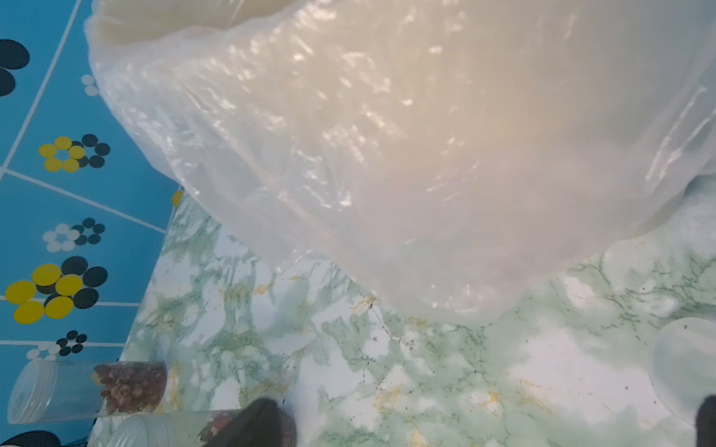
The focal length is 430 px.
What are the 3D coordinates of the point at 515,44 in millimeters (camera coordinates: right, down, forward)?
(30, -32, 75)

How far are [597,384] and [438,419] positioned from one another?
0.125 m

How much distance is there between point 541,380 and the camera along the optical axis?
28.7 cm

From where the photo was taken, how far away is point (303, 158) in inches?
4.51

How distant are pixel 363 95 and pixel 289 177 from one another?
0.036 metres

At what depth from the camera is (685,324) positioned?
22.8 centimetres

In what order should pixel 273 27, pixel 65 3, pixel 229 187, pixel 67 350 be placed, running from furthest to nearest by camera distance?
1. pixel 67 350
2. pixel 65 3
3. pixel 229 187
4. pixel 273 27

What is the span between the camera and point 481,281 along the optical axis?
0.121 m

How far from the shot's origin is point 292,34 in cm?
9.1

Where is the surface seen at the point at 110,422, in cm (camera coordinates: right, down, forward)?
(-29.4, 23.0, 68.1)

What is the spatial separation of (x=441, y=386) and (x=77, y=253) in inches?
23.82

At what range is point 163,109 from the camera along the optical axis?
140 mm

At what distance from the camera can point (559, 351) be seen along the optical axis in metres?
0.282

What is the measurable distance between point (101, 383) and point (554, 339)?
1.680 ft

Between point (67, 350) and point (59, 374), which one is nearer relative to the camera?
point (59, 374)

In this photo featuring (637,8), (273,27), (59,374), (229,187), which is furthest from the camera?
(59,374)

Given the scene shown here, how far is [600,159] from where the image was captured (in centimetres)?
9.1

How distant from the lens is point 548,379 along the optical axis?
28.3cm

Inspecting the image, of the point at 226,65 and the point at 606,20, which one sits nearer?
the point at 606,20

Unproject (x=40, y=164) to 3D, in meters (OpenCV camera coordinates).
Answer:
(-0.403, -0.080, 0.708)

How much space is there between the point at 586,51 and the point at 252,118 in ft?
0.261

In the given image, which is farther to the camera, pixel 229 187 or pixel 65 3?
pixel 65 3

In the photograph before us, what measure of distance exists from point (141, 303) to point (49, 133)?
246 mm
